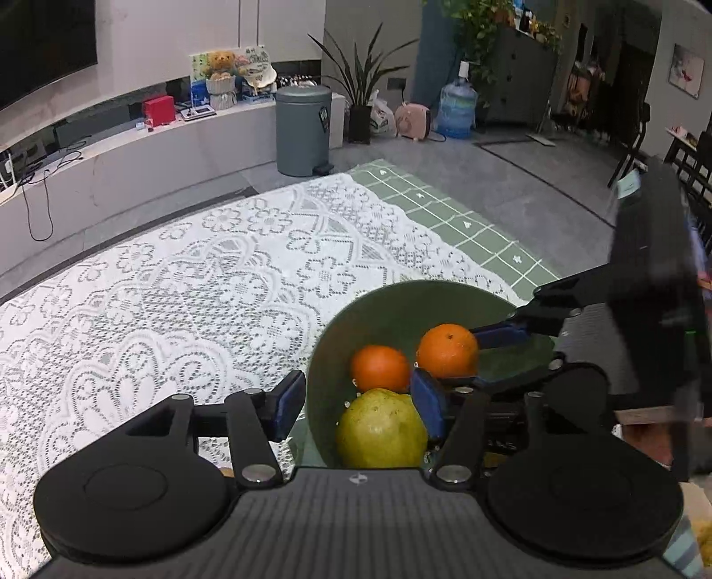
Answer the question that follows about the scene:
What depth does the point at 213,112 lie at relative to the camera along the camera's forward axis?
4.056 feet

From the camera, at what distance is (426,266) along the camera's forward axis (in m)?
0.410

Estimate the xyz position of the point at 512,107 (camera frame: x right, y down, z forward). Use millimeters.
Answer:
(1342, -1648, 2311)

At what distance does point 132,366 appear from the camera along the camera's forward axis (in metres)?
0.270

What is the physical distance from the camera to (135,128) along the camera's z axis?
3.727 ft

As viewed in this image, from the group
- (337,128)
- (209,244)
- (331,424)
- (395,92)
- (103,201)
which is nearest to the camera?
(331,424)

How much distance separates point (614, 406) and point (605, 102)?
5471 mm

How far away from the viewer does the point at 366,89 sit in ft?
5.359

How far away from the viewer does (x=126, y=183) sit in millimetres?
1113

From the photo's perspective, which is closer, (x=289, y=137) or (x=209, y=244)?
(x=209, y=244)

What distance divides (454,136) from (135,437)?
8.142 ft

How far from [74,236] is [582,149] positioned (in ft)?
14.149

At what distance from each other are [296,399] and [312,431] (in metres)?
0.062

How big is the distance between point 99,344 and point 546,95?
3737 millimetres

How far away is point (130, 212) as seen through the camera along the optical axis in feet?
3.911

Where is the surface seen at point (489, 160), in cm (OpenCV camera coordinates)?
(84.3, -87.7, 188.2)

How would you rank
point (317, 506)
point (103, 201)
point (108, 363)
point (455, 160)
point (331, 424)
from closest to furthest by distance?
point (317, 506) < point (331, 424) < point (108, 363) < point (103, 201) < point (455, 160)

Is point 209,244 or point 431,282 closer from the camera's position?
point 431,282

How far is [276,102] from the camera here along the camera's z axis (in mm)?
1245

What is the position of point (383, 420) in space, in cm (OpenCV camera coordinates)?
(1.7, 7.8, 20.2)

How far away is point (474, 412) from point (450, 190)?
1.569 meters

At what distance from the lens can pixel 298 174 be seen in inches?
57.52

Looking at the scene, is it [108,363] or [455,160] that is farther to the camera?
[455,160]
